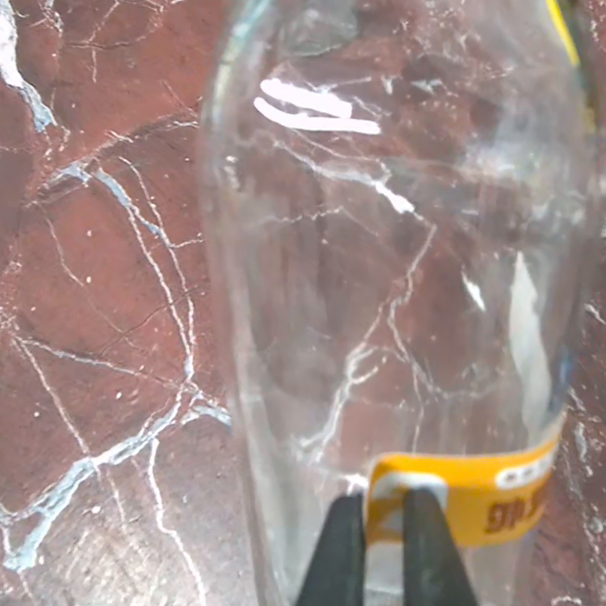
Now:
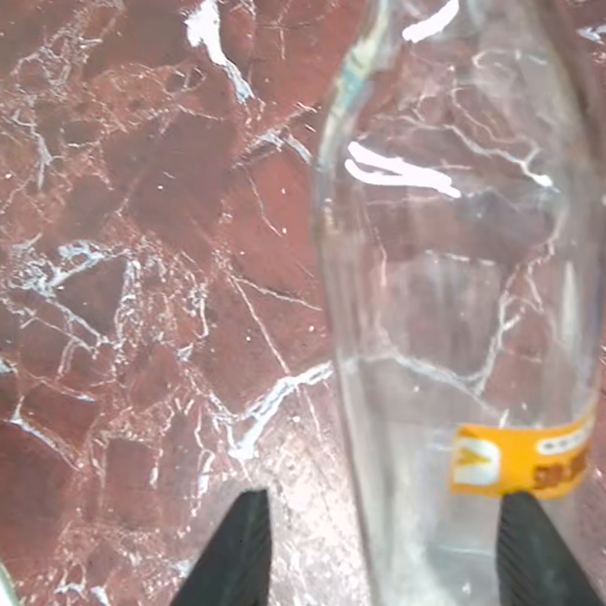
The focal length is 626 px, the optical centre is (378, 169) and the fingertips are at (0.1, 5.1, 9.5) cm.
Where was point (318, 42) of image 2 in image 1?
[136, 64]
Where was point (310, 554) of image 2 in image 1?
out of view
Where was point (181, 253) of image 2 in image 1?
out of view
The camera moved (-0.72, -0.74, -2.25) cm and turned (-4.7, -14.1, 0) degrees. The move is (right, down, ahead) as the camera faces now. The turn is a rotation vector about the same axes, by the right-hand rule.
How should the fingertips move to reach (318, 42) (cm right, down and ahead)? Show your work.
Same point in image 1: (136, 64)
Lens distortion: small, but non-square pixels can throw off triangulation
Depth by eye ≈ 32.0 cm
Right of the camera ≈ -3.1 cm
Down from the camera ≈ -6.0 cm
Offset = (right, down, depth) - fingertips = (-3.1, -6.0, 32.0) - (0.1, 5.1, 9.5) = (-3.2, -11.1, 22.5) cm
If I closed now, would that point be between the fingertips? no
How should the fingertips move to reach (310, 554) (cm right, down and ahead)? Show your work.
Same point in image 1: out of view, so can't triangulate
Depth by eye ≈ 25.7 cm
Right of the camera ≈ -2.8 cm
Down from the camera ≈ 14.8 cm
Offset = (right, down, depth) - fingertips = (-2.8, 14.8, 25.7) - (0.1, 5.1, 9.5) = (-2.9, 9.7, 16.2) cm
If I closed now, would that point be between the fingertips? no
